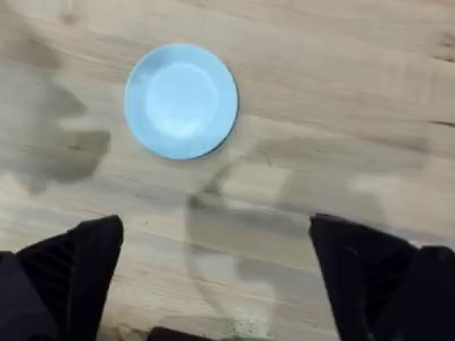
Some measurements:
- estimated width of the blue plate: 11.4 cm
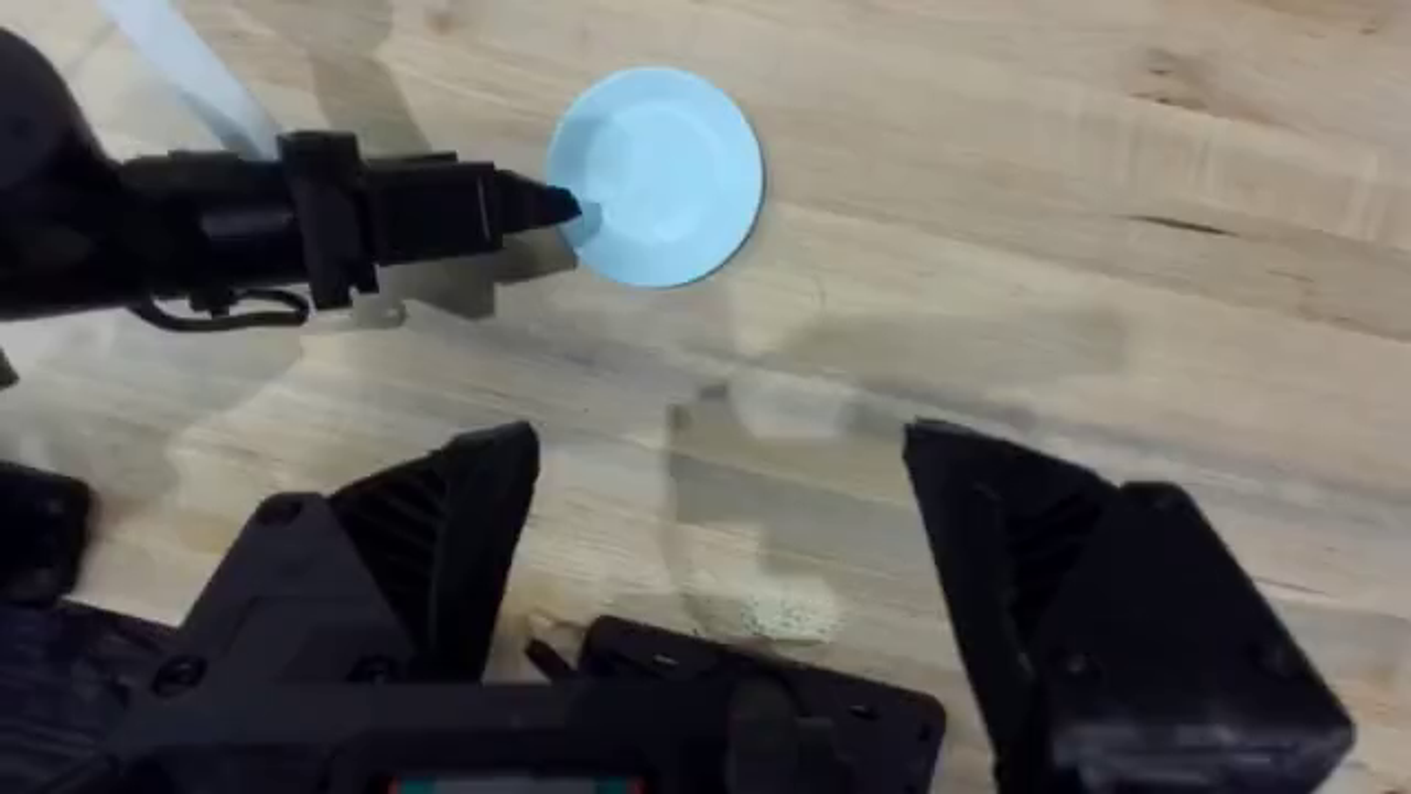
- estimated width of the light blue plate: 11.5 cm
